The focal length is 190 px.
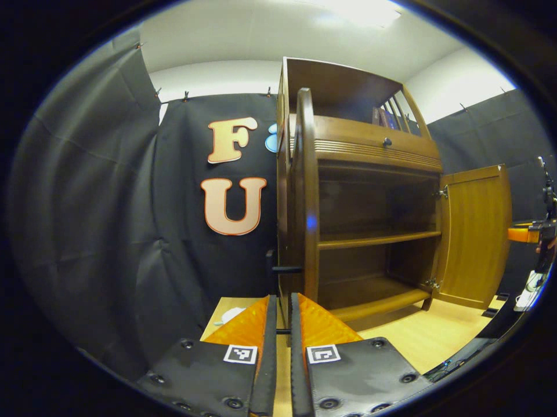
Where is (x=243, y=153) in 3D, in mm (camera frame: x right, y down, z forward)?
(-188, -333, 941)

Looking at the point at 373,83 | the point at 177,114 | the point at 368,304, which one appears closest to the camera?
the point at 368,304

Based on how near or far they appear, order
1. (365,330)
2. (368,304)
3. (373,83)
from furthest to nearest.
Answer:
(373,83) → (368,304) → (365,330)

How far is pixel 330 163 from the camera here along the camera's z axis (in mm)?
457

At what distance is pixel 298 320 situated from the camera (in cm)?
8.9

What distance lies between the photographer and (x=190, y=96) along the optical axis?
0.995 m

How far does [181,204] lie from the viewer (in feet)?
3.007

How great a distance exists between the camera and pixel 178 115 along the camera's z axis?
3.058 ft

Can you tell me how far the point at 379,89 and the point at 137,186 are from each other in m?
1.334

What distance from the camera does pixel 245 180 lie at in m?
0.923

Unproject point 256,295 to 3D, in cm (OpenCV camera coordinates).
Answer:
(-12.7, 55.3, 92.7)

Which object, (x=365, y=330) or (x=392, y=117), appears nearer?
(x=365, y=330)

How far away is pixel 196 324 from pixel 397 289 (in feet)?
3.549

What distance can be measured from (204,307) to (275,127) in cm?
126.7

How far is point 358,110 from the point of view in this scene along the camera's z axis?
2.880 feet

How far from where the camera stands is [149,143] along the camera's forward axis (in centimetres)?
78.7

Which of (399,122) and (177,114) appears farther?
(177,114)

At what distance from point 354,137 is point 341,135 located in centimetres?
4.3

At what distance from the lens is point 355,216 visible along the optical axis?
0.837 metres

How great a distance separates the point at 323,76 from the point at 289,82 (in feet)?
0.561

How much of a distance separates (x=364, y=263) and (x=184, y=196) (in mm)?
1042

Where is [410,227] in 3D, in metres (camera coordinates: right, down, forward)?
(0.595, 0.094, 0.682)
